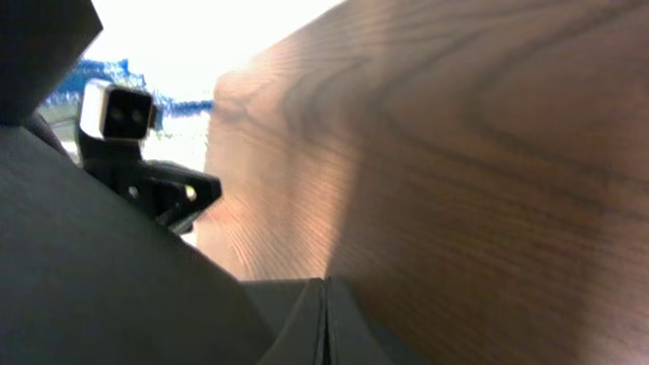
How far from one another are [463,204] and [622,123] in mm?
78

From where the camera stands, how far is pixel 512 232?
16.0 cm

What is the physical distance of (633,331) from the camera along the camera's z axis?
4.72 inches

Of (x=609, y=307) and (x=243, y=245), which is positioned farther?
(x=243, y=245)

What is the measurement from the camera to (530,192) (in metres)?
0.155

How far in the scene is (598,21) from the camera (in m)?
0.137

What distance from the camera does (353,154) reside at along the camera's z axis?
28.5cm

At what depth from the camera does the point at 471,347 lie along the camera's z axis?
0.174m

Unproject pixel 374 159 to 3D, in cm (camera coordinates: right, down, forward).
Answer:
(4.2, -1.7, 25.9)

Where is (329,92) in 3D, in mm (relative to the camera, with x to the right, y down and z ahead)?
(8, -89, 332)

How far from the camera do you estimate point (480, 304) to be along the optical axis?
0.172 metres

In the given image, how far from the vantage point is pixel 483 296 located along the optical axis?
0.560ft

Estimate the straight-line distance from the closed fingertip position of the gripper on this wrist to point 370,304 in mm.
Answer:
169

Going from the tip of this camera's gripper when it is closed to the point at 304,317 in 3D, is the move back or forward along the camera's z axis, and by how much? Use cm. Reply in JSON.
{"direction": "back", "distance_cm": 2.5}

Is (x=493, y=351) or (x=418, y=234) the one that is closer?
(x=493, y=351)

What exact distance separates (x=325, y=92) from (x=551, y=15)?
0.215 meters

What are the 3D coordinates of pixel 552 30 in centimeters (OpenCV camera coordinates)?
(10.8, -7.0, 15.2)

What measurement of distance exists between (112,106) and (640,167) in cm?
31.1

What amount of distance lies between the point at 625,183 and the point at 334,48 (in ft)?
0.877

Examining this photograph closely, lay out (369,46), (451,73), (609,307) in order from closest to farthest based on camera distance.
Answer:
1. (609,307)
2. (451,73)
3. (369,46)

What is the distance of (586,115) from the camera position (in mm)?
138

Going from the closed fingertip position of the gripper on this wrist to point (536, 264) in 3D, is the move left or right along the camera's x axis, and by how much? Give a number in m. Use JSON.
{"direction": "right", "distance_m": 0.099}

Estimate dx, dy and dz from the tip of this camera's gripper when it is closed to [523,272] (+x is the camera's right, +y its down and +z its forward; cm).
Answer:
(9.6, 0.8, 5.9)

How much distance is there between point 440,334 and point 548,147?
11.8cm

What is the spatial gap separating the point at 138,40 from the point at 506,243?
905 mm

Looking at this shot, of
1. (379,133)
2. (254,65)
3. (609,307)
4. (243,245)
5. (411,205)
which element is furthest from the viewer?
(254,65)
